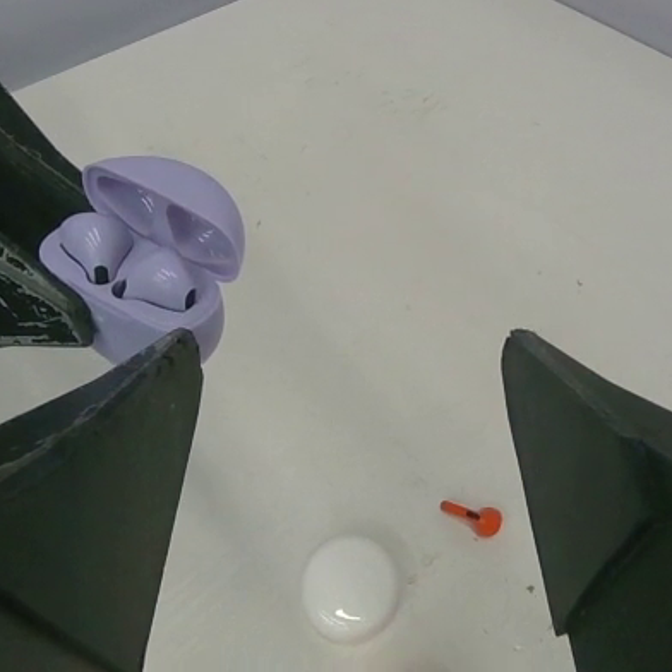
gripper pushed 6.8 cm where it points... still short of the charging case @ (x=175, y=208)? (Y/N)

N

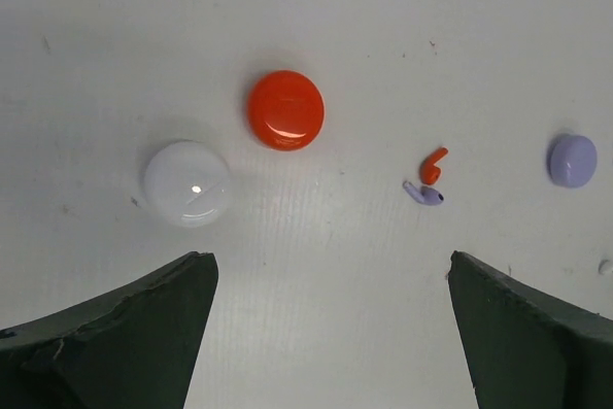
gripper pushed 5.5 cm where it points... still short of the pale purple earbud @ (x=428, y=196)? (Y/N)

Y

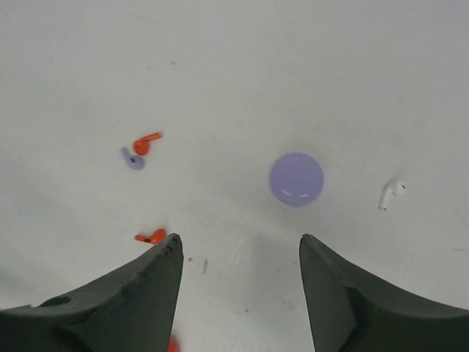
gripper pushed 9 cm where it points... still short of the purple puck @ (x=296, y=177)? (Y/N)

Y

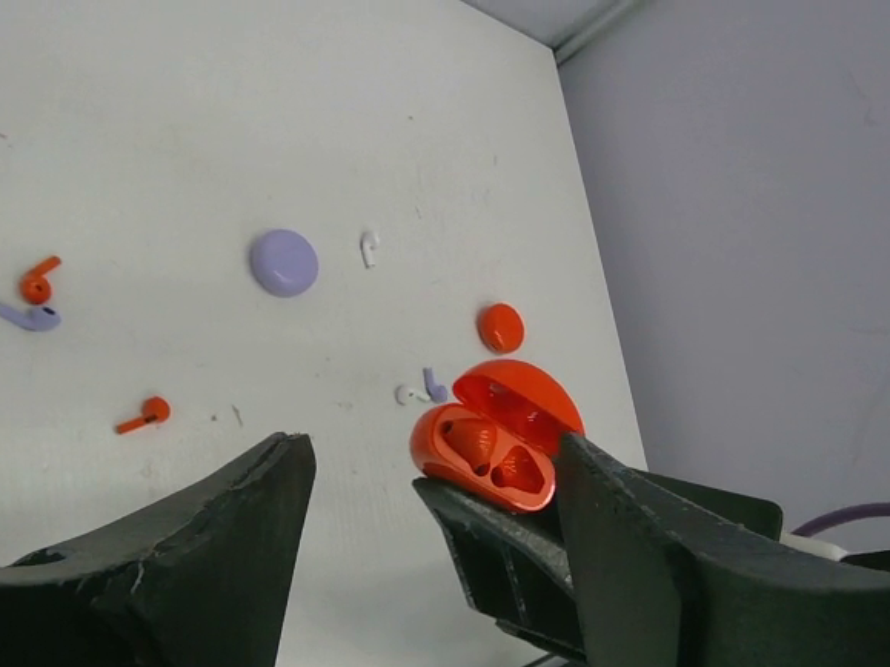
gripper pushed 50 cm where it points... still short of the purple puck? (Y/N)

N

